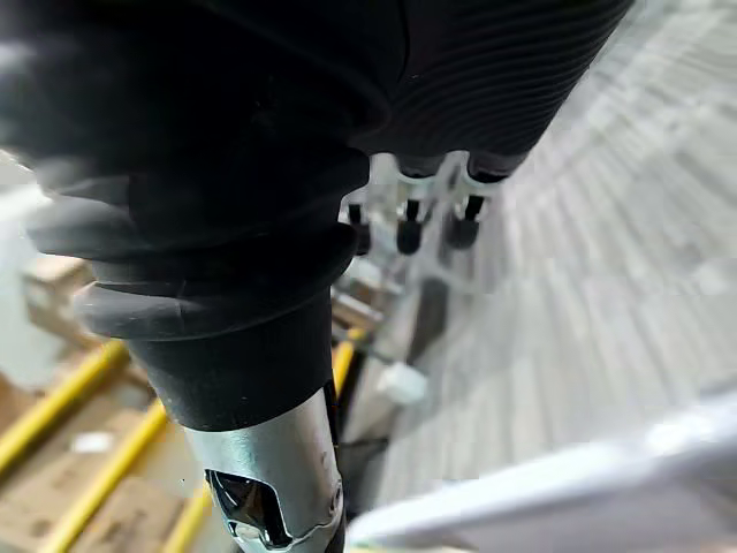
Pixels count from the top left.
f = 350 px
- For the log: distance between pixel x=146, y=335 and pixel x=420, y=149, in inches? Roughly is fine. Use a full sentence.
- From pixel x=146, y=335 to pixel x=420, y=149 it is 3 in.
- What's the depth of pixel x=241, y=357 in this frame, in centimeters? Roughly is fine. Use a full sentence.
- In this image, the depth of pixel x=241, y=357 is roughly 7 cm.
